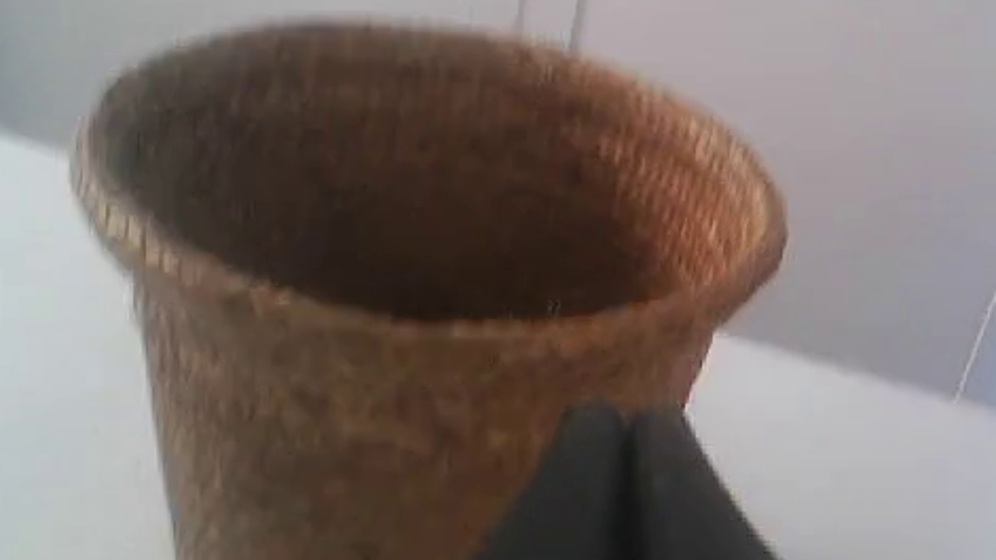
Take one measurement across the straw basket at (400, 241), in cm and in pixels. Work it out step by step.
Real span: about 22.6 cm
Opposite edges: (153, 401), (776, 261)
Span in the image = sqrt((776 - 153)^2 + (401 - 261)^2) = 639 px
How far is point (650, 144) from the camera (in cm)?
49.3
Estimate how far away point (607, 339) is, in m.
0.31
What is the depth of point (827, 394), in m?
0.78
